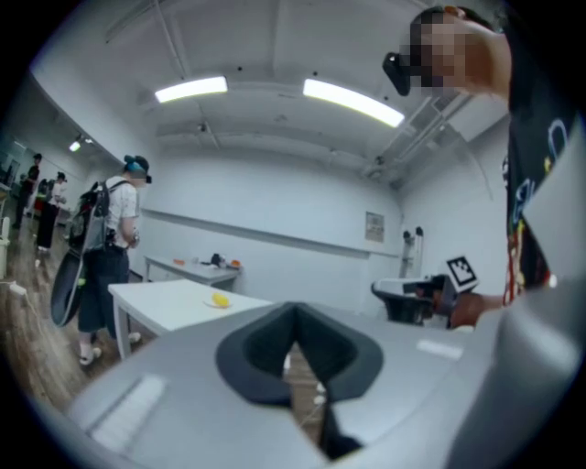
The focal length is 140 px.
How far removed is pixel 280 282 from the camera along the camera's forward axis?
2183 mm

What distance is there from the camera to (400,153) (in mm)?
1894

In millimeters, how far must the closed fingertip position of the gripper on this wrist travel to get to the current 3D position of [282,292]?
2249

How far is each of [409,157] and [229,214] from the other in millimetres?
3438

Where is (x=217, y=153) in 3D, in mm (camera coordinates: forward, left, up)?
(2399, 1579, 1666)

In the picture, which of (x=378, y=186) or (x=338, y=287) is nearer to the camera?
(x=338, y=287)

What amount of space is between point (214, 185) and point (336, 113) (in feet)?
7.880

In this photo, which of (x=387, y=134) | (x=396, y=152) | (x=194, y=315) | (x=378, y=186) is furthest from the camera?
(x=378, y=186)

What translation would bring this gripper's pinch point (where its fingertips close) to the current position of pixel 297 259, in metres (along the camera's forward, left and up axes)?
(2.156, -0.042, -0.373)

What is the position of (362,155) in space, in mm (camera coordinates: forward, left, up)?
(2136, -1218, 1416)

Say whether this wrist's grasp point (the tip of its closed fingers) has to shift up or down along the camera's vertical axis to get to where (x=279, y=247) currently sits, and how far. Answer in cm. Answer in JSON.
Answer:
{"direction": "down", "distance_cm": 17.5}

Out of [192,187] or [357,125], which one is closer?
[357,125]

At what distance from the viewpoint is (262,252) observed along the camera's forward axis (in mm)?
2242

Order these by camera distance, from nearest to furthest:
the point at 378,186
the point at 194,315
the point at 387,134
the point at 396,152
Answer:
the point at 194,315 < the point at 387,134 < the point at 396,152 < the point at 378,186

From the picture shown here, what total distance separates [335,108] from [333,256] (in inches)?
93.84

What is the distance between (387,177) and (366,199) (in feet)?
2.488

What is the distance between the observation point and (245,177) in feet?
7.730

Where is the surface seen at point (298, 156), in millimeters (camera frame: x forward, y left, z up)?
(2520, -96, 1545)

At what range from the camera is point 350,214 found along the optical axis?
7.883 ft

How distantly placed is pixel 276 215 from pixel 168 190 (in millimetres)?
2366

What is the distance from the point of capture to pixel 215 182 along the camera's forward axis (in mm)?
2292

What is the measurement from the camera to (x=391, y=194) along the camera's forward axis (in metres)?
2.586

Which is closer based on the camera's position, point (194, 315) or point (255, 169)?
point (194, 315)

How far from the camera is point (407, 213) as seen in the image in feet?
7.620

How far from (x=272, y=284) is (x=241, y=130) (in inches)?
107.99

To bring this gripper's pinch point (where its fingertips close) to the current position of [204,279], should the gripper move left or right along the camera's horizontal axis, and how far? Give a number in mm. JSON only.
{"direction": "left", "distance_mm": 882}

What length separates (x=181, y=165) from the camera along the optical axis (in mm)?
2294
